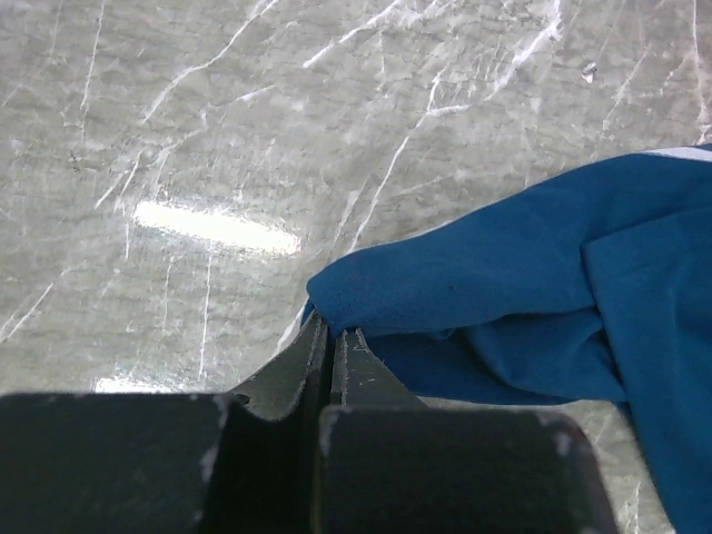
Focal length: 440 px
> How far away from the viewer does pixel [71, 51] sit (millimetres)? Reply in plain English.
The distance from the camera to pixel [71, 51] is 251 millimetres.
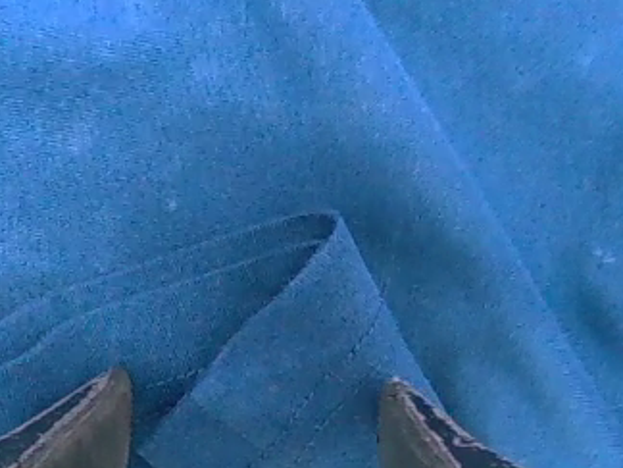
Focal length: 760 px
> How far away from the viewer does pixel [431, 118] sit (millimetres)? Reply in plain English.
The distance from the camera to pixel [431, 118] is 148 millimetres.
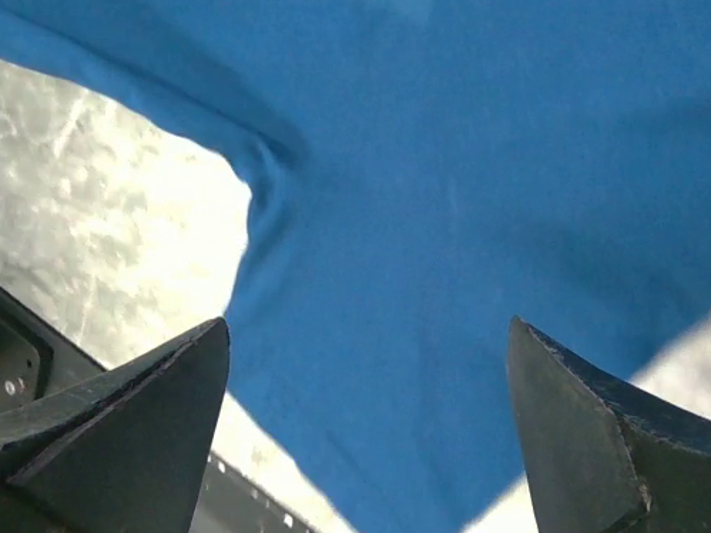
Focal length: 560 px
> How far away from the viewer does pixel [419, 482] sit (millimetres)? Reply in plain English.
The distance from the camera to pixel [419, 482] is 266 millimetres.
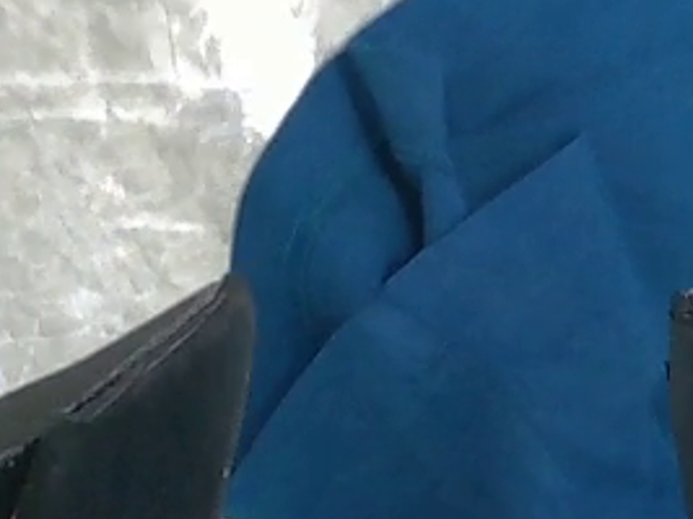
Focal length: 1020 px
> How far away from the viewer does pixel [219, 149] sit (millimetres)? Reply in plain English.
The distance from the camera to pixel [219, 149] is 253 millimetres.
